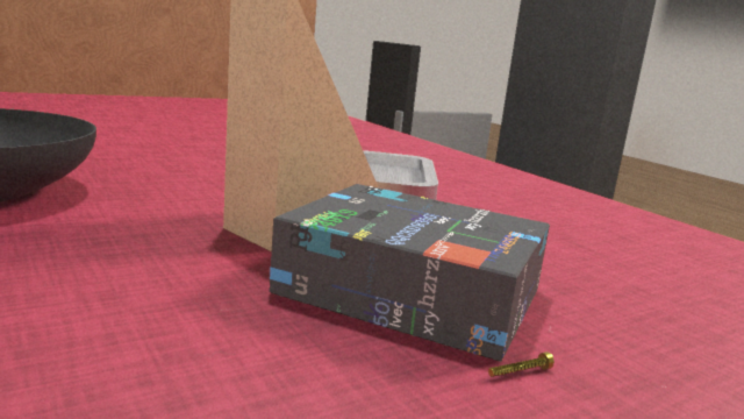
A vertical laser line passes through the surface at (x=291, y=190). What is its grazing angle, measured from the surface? 0°
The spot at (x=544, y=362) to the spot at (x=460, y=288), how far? 3.7 centimeters
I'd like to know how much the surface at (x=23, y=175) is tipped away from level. 53°
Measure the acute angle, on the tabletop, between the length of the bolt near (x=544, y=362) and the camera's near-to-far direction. 61°
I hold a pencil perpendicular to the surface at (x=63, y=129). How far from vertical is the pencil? 71°
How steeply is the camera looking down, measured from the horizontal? 16°
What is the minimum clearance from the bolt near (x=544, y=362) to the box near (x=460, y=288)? 0.5 centimeters
